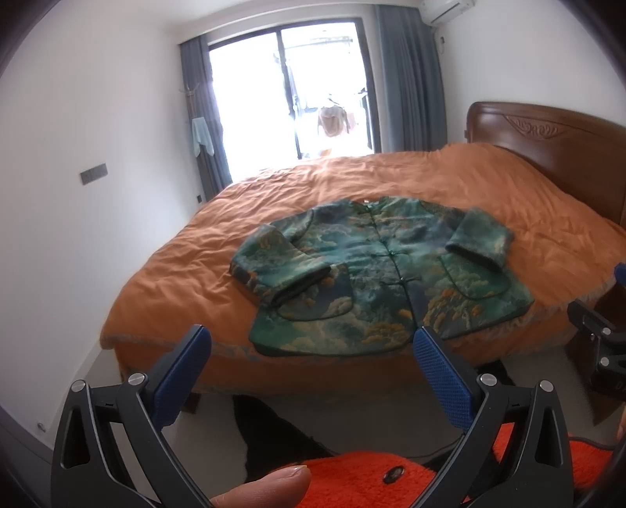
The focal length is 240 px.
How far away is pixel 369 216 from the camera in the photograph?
27.50 inches

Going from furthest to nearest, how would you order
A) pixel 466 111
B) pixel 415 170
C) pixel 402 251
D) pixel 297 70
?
pixel 297 70 > pixel 466 111 > pixel 415 170 > pixel 402 251

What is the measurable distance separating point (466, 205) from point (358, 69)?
256.9cm

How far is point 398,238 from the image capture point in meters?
0.562

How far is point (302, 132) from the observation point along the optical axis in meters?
2.649

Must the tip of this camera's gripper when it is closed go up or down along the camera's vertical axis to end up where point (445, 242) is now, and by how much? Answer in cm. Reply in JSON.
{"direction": "up", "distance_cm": 7.5}

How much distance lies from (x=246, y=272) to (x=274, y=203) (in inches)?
21.84

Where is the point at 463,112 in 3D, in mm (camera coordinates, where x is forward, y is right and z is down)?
(1679, 1512, -1443)

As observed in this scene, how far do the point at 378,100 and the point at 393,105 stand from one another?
24.7 cm

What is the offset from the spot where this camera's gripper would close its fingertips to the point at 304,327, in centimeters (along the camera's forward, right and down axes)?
(24.8, -0.9, 7.5)

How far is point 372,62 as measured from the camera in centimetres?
195.4

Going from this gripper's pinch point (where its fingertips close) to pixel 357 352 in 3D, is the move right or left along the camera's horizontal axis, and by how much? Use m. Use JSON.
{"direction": "right", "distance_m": 0.073}

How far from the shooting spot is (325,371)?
36.9 centimetres

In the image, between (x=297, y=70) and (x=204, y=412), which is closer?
(x=204, y=412)

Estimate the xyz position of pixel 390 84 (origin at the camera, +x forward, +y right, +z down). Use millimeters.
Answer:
(1921, 840, -1811)

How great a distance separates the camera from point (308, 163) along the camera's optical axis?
1635mm

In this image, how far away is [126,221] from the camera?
137.8cm

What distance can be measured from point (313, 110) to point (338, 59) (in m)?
0.803

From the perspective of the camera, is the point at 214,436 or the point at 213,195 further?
the point at 213,195

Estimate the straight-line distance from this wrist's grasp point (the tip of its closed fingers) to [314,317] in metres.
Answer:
0.265

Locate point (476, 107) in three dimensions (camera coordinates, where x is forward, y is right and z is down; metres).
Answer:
(1.369, 1.416, -1.291)

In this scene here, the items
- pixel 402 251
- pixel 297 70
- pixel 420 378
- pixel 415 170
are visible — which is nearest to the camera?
pixel 420 378

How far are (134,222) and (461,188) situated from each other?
2094mm

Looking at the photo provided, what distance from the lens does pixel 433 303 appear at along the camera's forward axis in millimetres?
364

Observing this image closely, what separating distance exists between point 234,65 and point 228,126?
2.780ft

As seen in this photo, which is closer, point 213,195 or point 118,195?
point 118,195

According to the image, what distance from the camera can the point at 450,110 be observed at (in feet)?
6.285
